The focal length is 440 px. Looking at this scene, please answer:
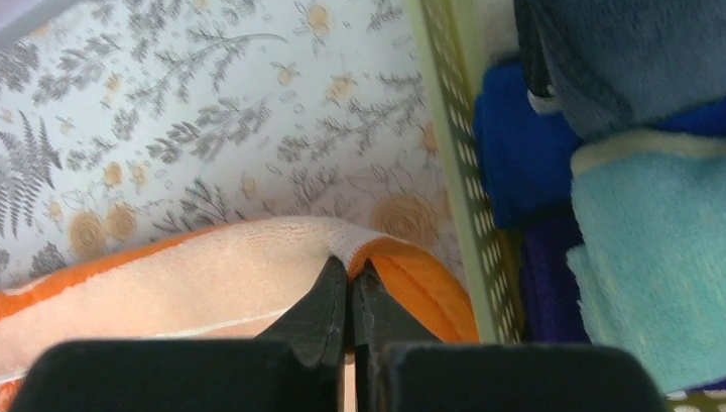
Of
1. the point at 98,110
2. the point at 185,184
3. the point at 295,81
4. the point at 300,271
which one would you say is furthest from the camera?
the point at 98,110

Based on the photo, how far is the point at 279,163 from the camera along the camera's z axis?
0.28 meters

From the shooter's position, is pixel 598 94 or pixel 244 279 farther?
pixel 244 279

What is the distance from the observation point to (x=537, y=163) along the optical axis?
0.18 metres

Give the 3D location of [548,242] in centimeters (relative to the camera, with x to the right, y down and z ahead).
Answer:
(7.4, 1.5, 17.7)

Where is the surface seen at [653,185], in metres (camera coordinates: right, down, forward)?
(0.082, -0.006, 0.124)

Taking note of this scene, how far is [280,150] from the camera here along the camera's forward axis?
0.933 ft

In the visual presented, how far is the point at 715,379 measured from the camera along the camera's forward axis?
12.1cm

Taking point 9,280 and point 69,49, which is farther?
point 9,280

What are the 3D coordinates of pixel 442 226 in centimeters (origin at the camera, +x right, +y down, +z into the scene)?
(4.5, 1.2, 24.9)

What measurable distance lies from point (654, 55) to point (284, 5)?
0.23 metres

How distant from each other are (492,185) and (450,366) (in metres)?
0.17

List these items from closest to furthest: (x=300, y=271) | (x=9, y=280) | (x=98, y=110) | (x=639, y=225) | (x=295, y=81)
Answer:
1. (x=639, y=225)
2. (x=300, y=271)
3. (x=295, y=81)
4. (x=98, y=110)
5. (x=9, y=280)

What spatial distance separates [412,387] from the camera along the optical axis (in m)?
0.03

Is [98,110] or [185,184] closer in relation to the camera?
[185,184]

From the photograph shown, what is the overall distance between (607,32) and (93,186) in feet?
1.19

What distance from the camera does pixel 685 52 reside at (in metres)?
0.11

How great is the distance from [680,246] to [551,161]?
0.07 meters

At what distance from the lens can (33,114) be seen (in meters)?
0.37

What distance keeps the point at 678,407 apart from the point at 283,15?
29.0 centimetres

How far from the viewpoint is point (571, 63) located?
0.392 feet

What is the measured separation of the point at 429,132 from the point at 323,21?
98 millimetres

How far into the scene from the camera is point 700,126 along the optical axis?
0.13m
